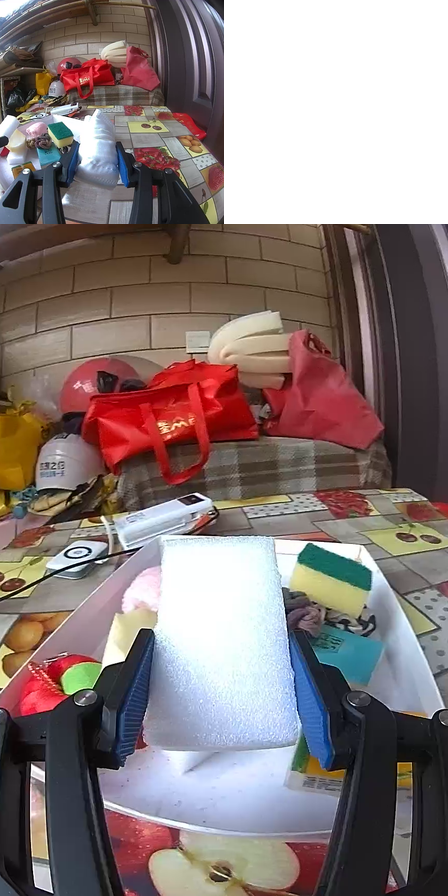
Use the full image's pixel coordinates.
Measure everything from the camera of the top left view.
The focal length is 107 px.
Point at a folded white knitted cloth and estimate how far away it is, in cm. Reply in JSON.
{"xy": [100, 146], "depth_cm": 9.6}
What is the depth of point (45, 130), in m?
0.322
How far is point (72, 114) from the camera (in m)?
0.505
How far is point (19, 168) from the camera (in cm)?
15.2
